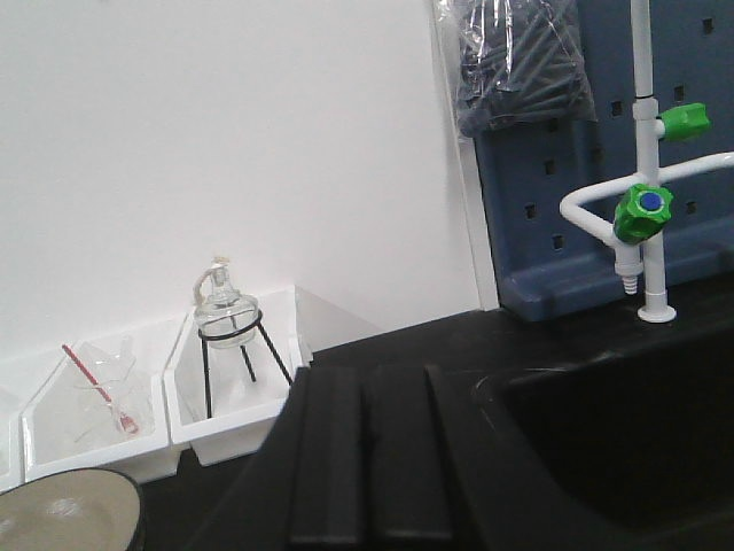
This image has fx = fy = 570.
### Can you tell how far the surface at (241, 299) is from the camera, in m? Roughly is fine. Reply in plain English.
From where the picture was taken, the surface at (241, 299) is about 0.69 meters away.

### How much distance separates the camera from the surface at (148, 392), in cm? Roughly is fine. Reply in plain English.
The camera sees the surface at (148, 392) at a depth of 75 centimeters.

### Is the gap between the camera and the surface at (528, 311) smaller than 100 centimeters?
Yep.

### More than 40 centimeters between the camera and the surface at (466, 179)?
Yep.

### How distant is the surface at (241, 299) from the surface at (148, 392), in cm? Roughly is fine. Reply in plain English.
The surface at (241, 299) lies at a distance from the surface at (148, 392) of about 20 centimeters.

